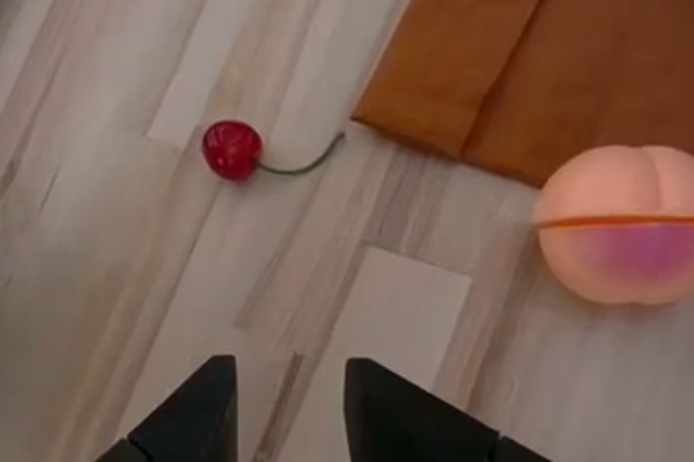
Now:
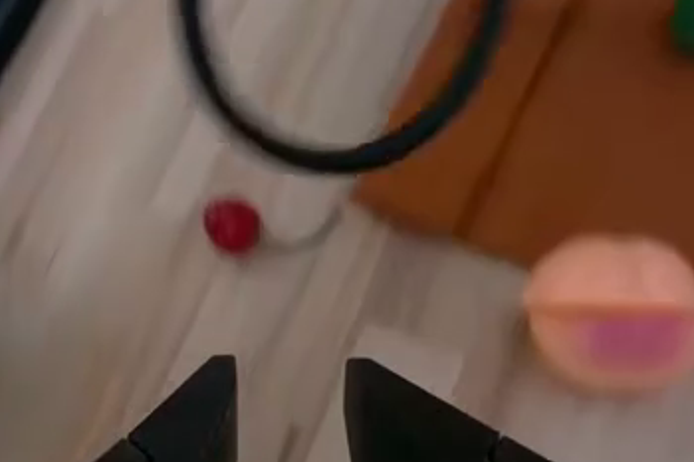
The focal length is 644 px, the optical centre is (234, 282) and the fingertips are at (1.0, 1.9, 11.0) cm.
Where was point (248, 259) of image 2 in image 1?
[248, 185]
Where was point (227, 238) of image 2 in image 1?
[226, 168]
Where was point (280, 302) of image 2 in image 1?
[281, 228]
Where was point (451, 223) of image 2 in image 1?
[457, 145]
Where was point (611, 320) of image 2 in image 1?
[624, 232]
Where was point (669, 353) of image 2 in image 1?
[684, 266]
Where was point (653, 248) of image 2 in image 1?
[671, 157]
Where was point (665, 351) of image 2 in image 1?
[680, 264]
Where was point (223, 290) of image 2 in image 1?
[223, 217]
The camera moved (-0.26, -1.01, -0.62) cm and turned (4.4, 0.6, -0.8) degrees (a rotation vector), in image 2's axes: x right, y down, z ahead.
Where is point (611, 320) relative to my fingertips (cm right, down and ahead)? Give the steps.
Same point in image 1: (624, 232)
Lens distortion: small
With the camera's turn undone = (624, 232) rotated by (-4.4, -0.6, 0.8) degrees = (614, 287)
Shift in y = 287 − 320 = -33 px
Pixels from centre = 287 − 282 = 5 px
Depth = (focal length × move down − pixels from centre × move ahead) ÷ shift = (644 × (-1.01) − 5 × (-0.62)) ÷ (-33) = (-650.44 − (-3.1)) ÷ (-33) = -647.34 ÷ (-33) = 19.6 cm
Right of the camera = (x − centre x) × depth ÷ focal length = (611 − 234) × 19.6 ÷ 644 = 11.5 cm
Down from the camera = (y − centre y) × depth ÷ focal length = (320 − 282) × 19.6 ÷ 644 = 1.2 cm
Offset = (right, down, depth) − fingertips = (11.5, 1.2, 19.6) − (1.0, 1.9, 11.0) = (10.5, -0.7, 8.6) cm
Would the fingertips close on that exact spot? no
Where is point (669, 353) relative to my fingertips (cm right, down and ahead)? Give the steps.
Same point in image 1: (684, 266)
Lens distortion: small
With the camera's turn undone = (684, 266) rotated by (-4.4, -0.6, 0.8) degrees = (674, 322)
Shift in y = 322 − 353 = -31 px
Pixels from centre = 322 − 282 = 40 px
Depth = (focal length × move down − pixels from centre × move ahead) ÷ shift = (644 × (-1.01) − 40 × (-0.62)) ÷ (-31) = (-650.44 − (-24.8)) ÷ (-31) = -625.64 ÷ (-31) = 20.2 cm
Right of the camera ≈ 13.8 cm
Down from the camera ≈ 2.3 cm
Offset = (right, down, depth) − fingertips = (13.8, 2.3, 20.2) − (1.0, 1.9, 11.0) = (12.8, 0.4, 9.2) cm
Would the fingertips close on that exact spot? no
